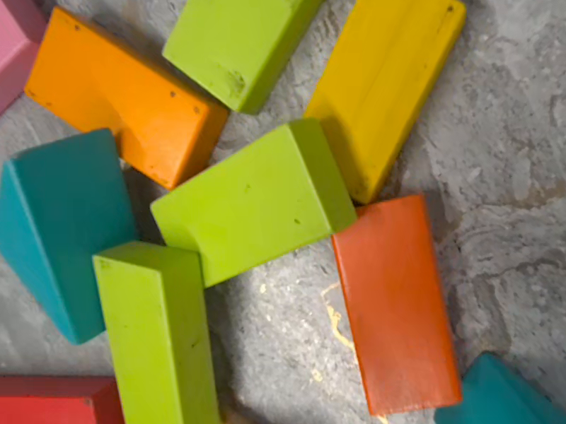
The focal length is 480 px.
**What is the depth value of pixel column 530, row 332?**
about 13.7 cm

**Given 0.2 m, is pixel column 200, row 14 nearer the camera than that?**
yes

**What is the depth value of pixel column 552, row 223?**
about 13.2 cm

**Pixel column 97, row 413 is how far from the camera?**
about 17.7 cm

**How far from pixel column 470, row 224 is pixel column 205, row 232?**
about 8.2 cm

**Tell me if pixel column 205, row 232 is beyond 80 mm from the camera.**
yes

